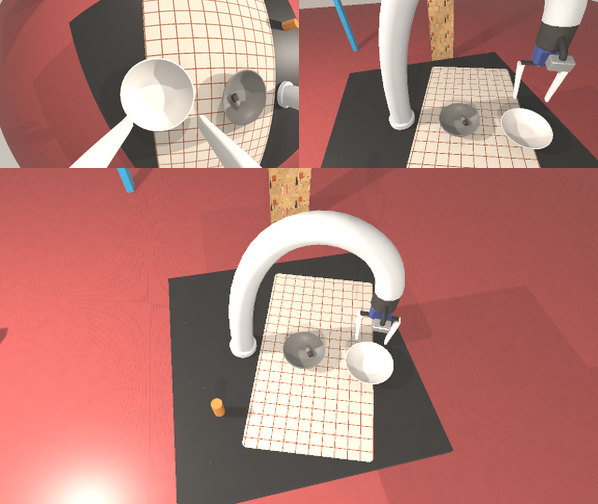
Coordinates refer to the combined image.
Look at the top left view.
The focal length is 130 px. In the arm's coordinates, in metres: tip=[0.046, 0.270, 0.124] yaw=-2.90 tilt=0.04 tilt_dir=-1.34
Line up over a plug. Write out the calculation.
Plug: pixel (235, 99)
Where the gripper would land: (165, 97)
Gap right in the picture: about 0.177 m
Gap up in the picture: about -0.002 m
Picture right, in the arm's axes = (cos(yaw), sin(yaw)) = (cos(-2.90), sin(-2.90)) = (-0.971, -0.239)
Picture up, in the arm's axes = (-sin(yaw), cos(yaw)) = (0.239, -0.971)
Move = gap right * picture right + gap up * picture up = 0.177 * (-0.971, -0.239) + (-0.002) * (0.239, -0.971) = (-0.172, -0.040) m
New position = tip + move = (0.046, 0.270) + (-0.172, -0.040) = (-0.126, 0.230) m
Distance to move = sqrt((-0.172)^2 + (-0.040)^2) = 0.177 m
Already lined up (within 0.02 m)? 0.177 >= 0.02, so no
